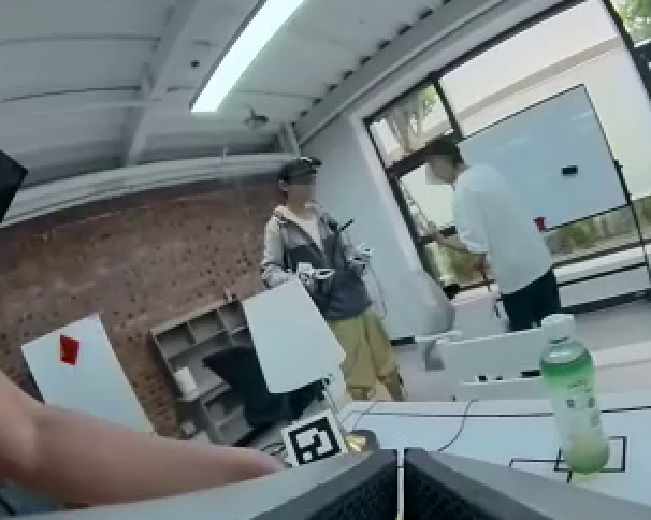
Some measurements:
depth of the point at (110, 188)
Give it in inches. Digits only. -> 100.2
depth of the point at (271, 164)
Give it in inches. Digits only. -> 143.0
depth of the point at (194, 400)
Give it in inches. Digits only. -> 97.5
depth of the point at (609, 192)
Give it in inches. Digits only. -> 65.0
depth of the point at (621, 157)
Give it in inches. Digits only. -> 75.6
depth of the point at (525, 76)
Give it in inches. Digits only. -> 92.2
